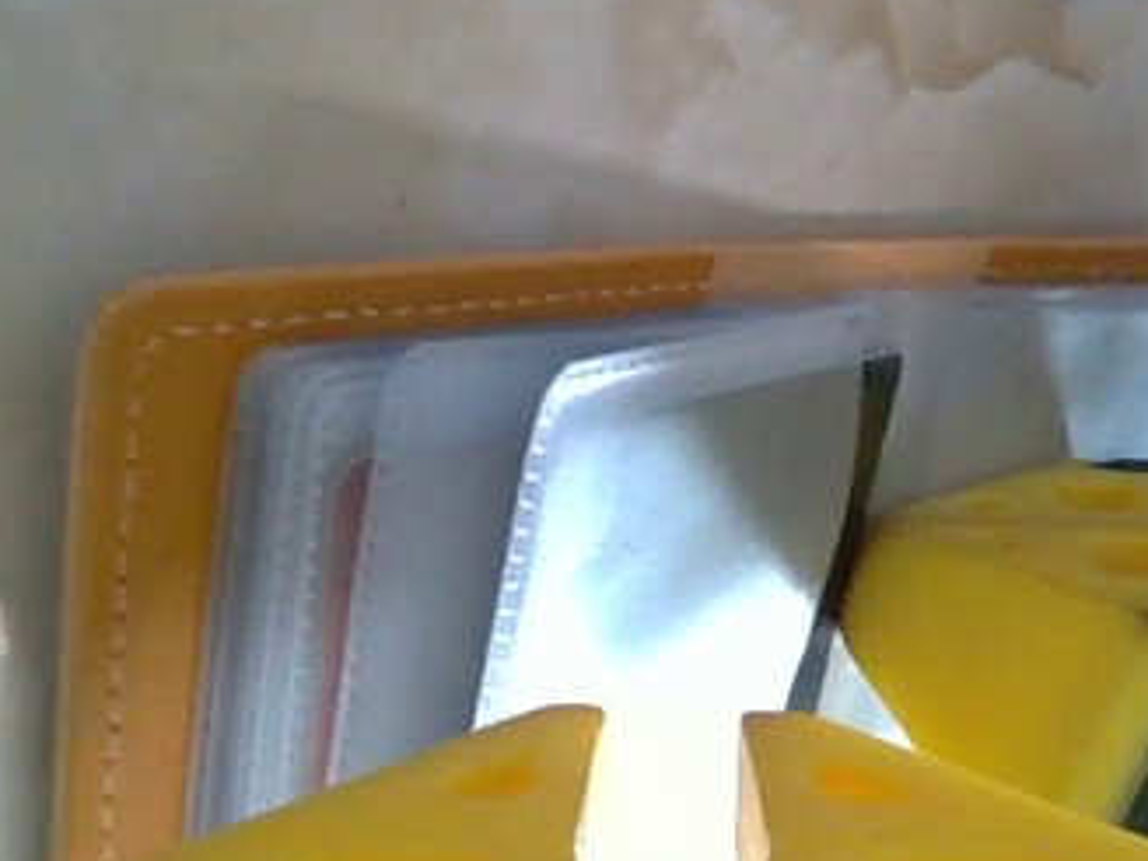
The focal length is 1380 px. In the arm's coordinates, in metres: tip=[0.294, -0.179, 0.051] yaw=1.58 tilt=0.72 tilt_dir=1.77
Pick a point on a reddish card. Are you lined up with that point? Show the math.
Reddish card: at (351, 561)
Where the gripper would land if lowered straight down: (442, 597)
Gap right in the picture ≈ -0.008 m
Gap up in the picture ≈ 0.006 m
Picture right, in the arm's axes = (cos(yaw), sin(yaw)) = (cos(1.58), sin(1.58)) = (-0.009, 1.000)
Picture up, in the arm's axes = (-sin(yaw), cos(yaw)) = (-1.000, -0.009)
Move = gap right * picture right + gap up * picture up = -0.008 * (-0.009, 1.000) + 0.006 * (-1.000, -0.009) = (-0.006, -0.008) m
New position = tip + move = (0.294, -0.179) + (-0.006, -0.008) = (0.288, -0.187) m
Length of the move = sqrt((-0.006)^2 + (-0.008)^2) = 0.010 m
Lined up (within 0.02 m)? 0.010 < 0.02, so yes
